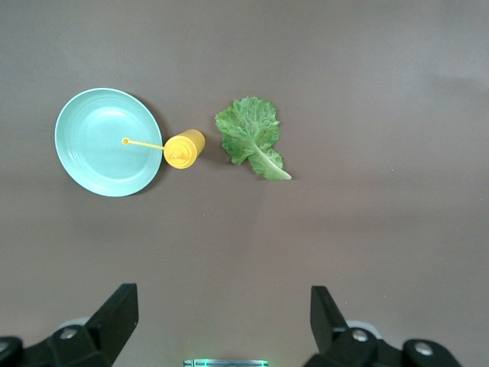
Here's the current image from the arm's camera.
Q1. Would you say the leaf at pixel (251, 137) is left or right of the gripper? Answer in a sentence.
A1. The leaf at pixel (251, 137) is positioned to the gripper's right.

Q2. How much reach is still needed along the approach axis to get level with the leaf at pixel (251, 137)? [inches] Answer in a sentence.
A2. Moving straight along its axis, the tool tip reaches the level of the leaf at pixel (251, 137) after 15.3 inches.

